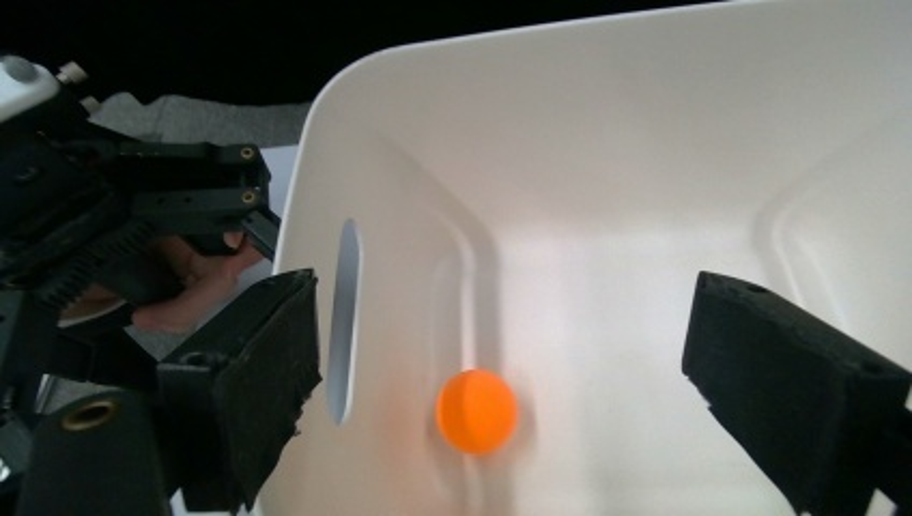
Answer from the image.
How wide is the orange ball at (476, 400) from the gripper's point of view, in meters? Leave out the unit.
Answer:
0.040
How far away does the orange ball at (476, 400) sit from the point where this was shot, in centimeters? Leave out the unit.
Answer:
23.1
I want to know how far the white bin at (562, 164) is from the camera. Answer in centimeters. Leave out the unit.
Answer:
24.1
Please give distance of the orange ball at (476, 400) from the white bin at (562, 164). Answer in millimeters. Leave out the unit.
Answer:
128
